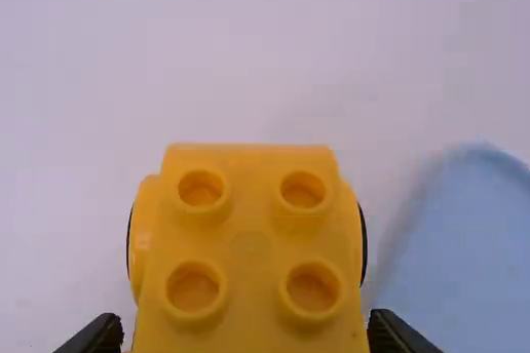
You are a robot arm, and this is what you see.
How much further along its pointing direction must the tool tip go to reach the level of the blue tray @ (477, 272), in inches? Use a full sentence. Looking down the gripper's axis, the fingertips are behind the blue tray by 3.8 in.
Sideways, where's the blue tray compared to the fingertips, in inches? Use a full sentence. For the fingers to line up with the blue tray, the hand should shift 4.6 in to the right.
